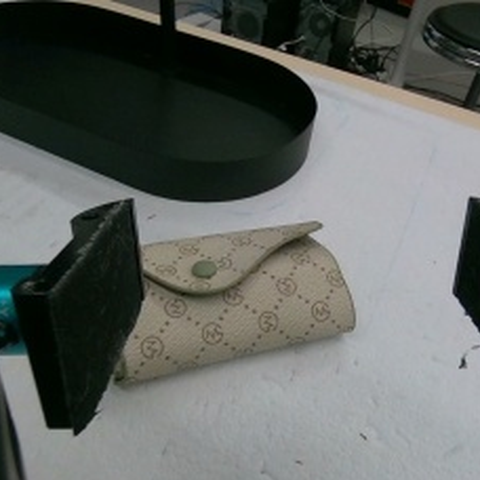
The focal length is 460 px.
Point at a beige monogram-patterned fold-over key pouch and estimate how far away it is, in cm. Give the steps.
Pixel: (245, 289)
Endpoints: (210, 237), (237, 354)
Span in the image = sqrt((237 - 210)^2 + (354 - 237)^2) = 120 px
Physical span ≈ 5.4 cm
Distance = focal length * physical span / span in the image = 460 * 5.4 / 120 = 20.7 cm
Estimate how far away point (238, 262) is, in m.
0.20
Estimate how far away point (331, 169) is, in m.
0.31
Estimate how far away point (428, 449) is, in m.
0.18
